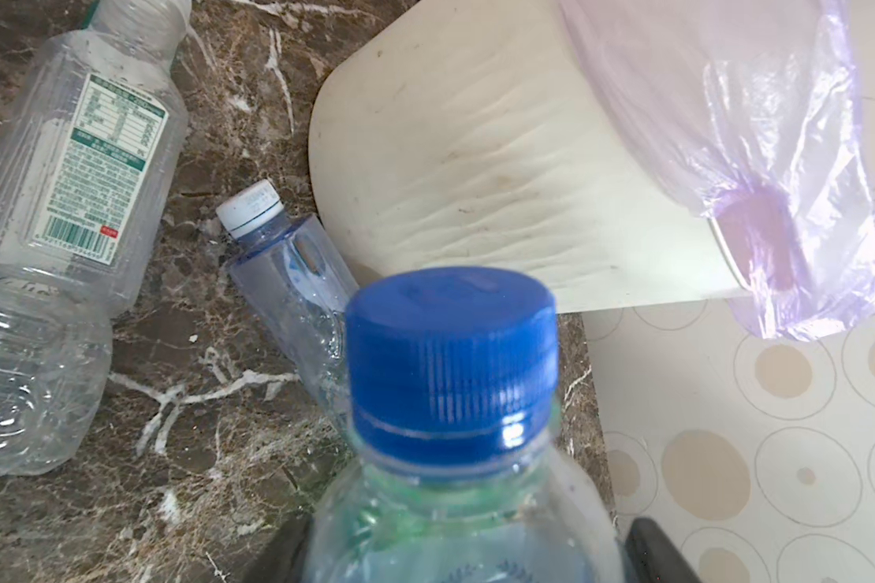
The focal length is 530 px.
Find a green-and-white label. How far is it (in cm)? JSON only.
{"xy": [85, 142], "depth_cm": 20.5}
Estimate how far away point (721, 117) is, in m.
0.203
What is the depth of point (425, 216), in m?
0.315
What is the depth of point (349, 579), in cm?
7.3
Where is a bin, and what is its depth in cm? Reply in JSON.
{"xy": [478, 124], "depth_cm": 27.7}
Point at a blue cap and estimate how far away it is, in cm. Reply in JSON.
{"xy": [453, 369], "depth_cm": 6.9}
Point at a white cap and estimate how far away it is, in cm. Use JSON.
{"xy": [251, 209], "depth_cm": 28.1}
